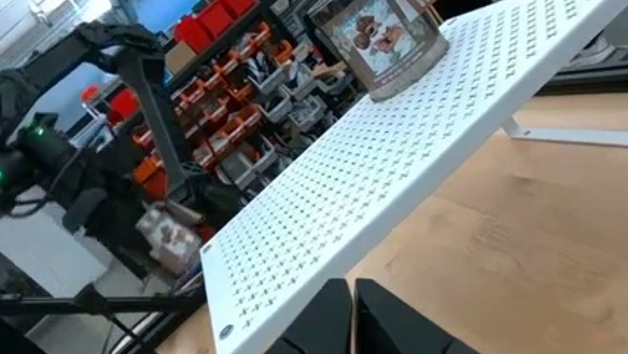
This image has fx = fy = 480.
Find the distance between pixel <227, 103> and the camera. Around 238.0 centimetres.
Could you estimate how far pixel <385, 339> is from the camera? I'd say 7.6 centimetres.
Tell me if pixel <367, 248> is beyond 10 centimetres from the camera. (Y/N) Y
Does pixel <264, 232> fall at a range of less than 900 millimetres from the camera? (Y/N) Y
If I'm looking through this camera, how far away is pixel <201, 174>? About 72.7 centimetres.
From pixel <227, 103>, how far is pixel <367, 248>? Close to 221.9 centimetres.
